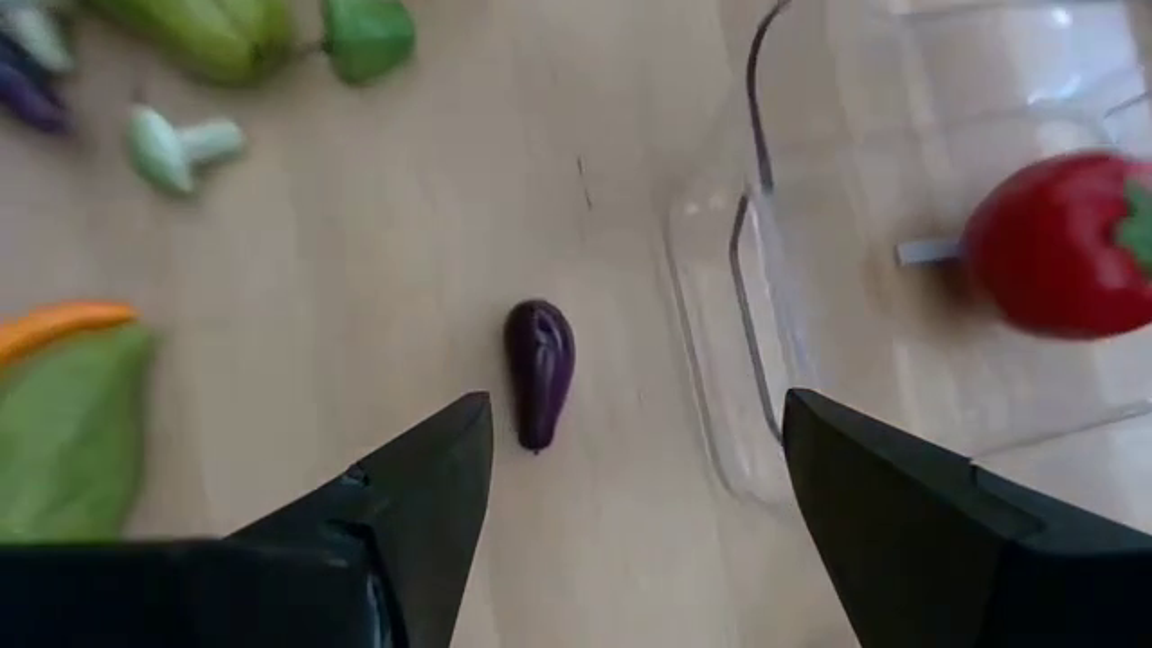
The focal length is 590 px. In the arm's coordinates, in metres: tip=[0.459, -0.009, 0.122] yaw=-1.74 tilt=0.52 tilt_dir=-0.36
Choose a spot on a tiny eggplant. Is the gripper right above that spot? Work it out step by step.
Tiny eggplant: at (539, 368)
Spot straight below the gripper: (567, 416)
Gap right in the image ≈ -0.012 m
Gap up in the image ≈ 0.017 m
Image right, in the arm's axes = (cos(yaw), sin(yaw)) = (cos(-1.74), sin(-1.74)) = (-0.168, -0.986)
Image up, in the arm's axes = (-sin(yaw), cos(yaw)) = (0.986, -0.168)
Move = gap right × image right + gap up × image up = -0.012 × (-0.168, -0.986) + 0.017 × (0.986, -0.168) = (0.019, 0.009) m
Target = tip + move = (0.459, -0.009) + (0.019, 0.009) = (0.478, 0.000) m
Distance to move = √(0.019² + 0.009²) = 0.021 m
Lined up (within 0.02 m)? 0.021 ≥ 0.02, so no
